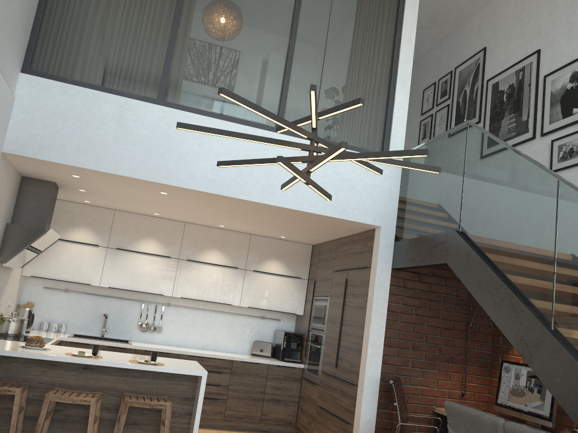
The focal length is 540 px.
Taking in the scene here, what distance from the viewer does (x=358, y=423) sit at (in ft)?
16.3

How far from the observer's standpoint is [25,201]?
5.30 meters

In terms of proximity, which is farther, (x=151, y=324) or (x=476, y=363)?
(x=151, y=324)

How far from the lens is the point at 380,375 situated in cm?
508

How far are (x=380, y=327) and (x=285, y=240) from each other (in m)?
2.37

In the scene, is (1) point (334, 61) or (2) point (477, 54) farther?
(2) point (477, 54)

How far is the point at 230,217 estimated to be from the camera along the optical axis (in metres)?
6.01

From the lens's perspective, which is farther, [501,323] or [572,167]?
[572,167]

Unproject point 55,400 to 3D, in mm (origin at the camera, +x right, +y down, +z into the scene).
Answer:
(-1748, 1379, 4049)

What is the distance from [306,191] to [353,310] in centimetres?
139

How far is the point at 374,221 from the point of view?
5281 mm

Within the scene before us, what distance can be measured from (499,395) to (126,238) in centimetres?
449

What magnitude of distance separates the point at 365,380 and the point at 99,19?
4.11m

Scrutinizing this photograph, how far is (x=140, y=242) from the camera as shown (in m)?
6.64

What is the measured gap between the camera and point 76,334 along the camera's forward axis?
646cm

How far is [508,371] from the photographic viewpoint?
4935mm

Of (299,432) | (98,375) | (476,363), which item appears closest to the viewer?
(98,375)

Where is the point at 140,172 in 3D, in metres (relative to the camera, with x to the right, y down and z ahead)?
(-1.30, -0.39, 4.71)

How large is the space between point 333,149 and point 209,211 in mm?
3940

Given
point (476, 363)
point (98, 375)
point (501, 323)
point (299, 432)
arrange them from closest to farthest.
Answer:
point (501, 323) → point (98, 375) → point (476, 363) → point (299, 432)

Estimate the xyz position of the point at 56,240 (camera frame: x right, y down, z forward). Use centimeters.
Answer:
(-251, 26, 583)

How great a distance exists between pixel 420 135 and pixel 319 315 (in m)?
2.98

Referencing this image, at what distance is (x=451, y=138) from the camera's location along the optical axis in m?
4.71
